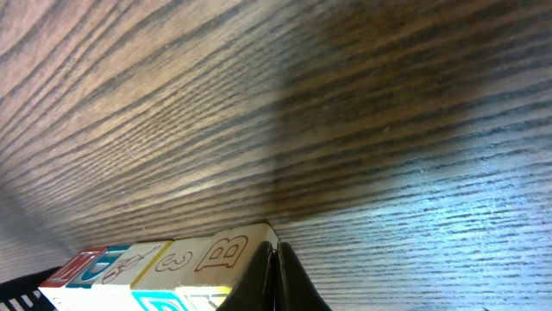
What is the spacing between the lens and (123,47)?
0.096 metres

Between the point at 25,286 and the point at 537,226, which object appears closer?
the point at 537,226

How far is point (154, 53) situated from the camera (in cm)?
9.3

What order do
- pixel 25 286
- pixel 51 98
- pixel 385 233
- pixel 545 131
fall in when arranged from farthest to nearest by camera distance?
1. pixel 25 286
2. pixel 51 98
3. pixel 385 233
4. pixel 545 131

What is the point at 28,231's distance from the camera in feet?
0.676

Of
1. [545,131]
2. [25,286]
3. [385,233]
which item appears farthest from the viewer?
[25,286]

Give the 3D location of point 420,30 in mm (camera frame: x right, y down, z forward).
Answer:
(34, -28, 64)

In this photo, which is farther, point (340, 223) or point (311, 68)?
point (340, 223)

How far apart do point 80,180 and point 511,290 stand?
188 millimetres

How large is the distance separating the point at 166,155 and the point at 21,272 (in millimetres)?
261

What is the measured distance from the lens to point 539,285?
0.082 m

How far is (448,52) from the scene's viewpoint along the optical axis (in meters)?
0.064

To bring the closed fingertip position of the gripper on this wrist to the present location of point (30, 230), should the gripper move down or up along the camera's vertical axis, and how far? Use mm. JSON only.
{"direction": "down", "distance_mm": 21}

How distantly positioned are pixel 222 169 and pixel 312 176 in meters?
0.035

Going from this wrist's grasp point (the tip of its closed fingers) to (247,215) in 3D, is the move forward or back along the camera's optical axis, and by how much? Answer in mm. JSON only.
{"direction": "forward", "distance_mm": 18}

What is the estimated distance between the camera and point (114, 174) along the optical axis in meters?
0.133

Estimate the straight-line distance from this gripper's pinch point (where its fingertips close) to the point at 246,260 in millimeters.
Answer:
10

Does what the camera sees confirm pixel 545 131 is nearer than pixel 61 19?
Yes

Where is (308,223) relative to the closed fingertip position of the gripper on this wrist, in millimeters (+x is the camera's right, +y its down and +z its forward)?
(13, -9, 8)

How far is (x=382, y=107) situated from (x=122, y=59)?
0.089 meters

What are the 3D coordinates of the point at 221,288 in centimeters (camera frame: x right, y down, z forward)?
(-1.8, 4.5, 9.3)

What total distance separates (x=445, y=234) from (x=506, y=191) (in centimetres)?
2.1

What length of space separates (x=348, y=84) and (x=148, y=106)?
0.242 ft

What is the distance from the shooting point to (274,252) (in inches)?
3.51

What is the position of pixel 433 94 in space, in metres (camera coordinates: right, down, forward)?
(0.040, -0.015, 0.069)

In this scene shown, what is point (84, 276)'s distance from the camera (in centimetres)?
14.8

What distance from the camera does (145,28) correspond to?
0.090 metres
